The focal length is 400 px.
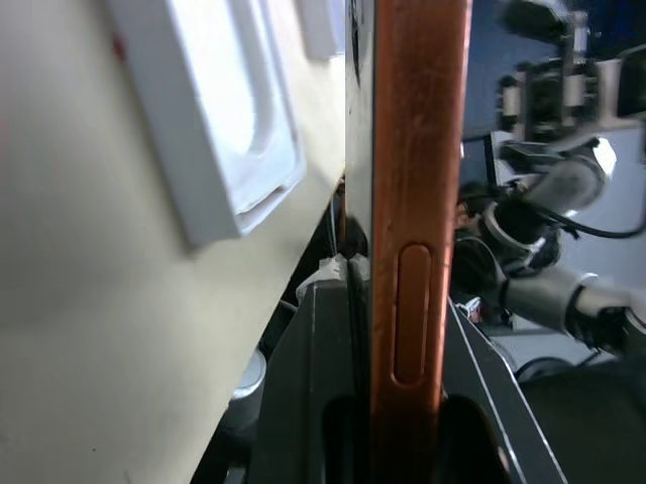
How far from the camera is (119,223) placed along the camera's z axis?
11.8cm

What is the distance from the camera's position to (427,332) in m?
0.057

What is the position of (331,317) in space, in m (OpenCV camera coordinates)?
(0.002, 0.013, 0.070)

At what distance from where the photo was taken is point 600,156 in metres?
0.344

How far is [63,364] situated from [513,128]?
0.297 m

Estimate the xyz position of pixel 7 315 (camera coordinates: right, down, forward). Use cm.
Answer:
(-7.0, 1.6, 8.7)

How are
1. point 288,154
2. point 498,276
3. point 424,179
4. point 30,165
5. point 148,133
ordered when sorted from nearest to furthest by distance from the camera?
point 424,179 → point 30,165 → point 148,133 → point 288,154 → point 498,276

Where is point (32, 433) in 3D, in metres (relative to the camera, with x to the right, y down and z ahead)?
(-0.067, 0.044, 0.091)

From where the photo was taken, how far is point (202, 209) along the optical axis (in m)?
0.147

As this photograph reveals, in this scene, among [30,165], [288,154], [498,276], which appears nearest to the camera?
[30,165]

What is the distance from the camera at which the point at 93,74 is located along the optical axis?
0.110m

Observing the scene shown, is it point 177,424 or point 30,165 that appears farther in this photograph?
point 177,424

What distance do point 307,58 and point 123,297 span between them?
0.754 ft

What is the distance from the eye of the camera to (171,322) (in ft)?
0.450

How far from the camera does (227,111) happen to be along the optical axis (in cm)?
17.6

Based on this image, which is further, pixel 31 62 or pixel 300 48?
pixel 300 48

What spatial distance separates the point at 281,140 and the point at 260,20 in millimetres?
61

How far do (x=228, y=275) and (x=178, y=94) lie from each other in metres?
0.077

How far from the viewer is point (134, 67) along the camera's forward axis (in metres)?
0.124

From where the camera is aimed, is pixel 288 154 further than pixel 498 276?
No

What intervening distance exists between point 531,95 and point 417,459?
0.278 meters

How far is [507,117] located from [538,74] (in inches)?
1.31

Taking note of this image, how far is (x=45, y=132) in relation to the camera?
0.316ft
